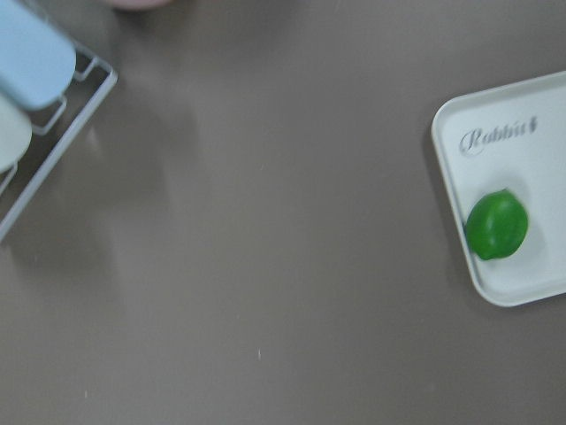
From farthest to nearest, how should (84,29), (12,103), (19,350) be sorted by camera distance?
1. (84,29)
2. (19,350)
3. (12,103)

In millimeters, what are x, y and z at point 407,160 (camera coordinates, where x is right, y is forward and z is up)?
(133, 444, 58)

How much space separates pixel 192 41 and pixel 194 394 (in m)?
0.385

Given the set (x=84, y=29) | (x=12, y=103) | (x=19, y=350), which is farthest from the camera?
(x=84, y=29)

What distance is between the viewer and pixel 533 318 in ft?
1.377

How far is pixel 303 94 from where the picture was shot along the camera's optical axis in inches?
17.96

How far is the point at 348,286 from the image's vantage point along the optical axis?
43.1cm

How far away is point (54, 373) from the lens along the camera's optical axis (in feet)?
1.415

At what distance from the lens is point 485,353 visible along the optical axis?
1.370ft

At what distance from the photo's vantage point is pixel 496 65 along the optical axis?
17.80 inches

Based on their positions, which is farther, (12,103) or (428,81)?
(428,81)

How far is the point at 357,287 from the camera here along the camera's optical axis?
43.0cm

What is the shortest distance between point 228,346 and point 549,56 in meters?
0.470

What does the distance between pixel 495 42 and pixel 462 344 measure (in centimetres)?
33.1

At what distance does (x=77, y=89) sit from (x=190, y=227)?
0.668ft

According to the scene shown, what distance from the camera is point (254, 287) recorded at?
1.424 ft

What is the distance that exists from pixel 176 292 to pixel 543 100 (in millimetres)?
446

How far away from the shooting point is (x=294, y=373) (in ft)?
1.386

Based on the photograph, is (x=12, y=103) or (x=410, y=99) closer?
(x=12, y=103)

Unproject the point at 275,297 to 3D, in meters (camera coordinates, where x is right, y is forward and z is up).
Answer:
(-0.008, 0.432, -0.086)

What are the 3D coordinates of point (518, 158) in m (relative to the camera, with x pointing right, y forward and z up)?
(0.251, 0.439, 0.060)

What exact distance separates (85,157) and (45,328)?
18.9 centimetres
